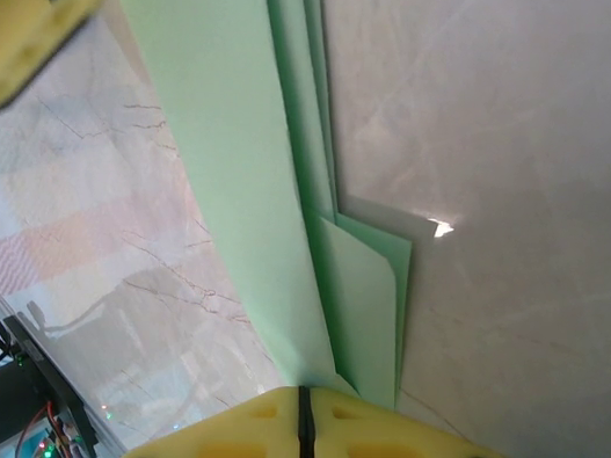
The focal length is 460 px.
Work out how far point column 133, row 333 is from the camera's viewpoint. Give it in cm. 17.2
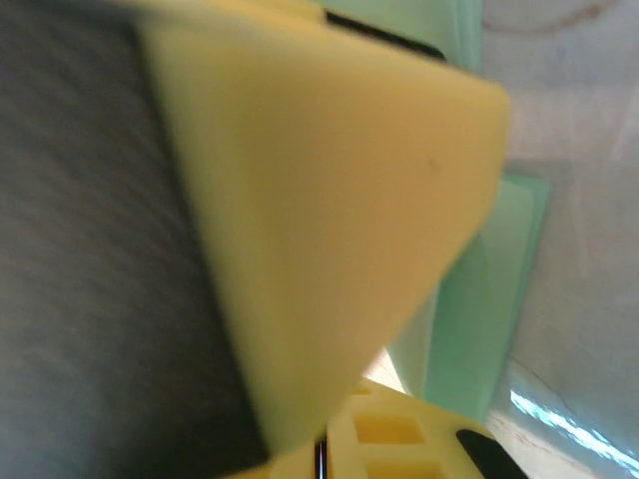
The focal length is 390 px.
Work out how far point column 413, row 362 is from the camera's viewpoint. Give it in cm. 8.4
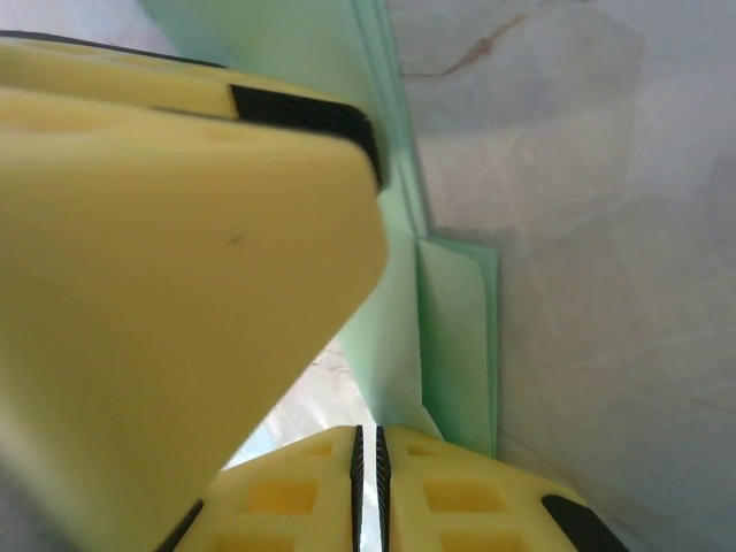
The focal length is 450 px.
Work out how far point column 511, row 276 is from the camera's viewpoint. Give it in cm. 6.6
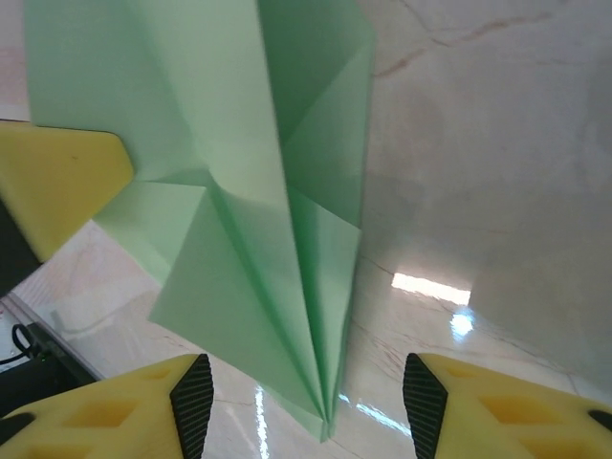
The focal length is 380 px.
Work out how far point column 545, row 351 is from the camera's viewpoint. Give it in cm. 9.4
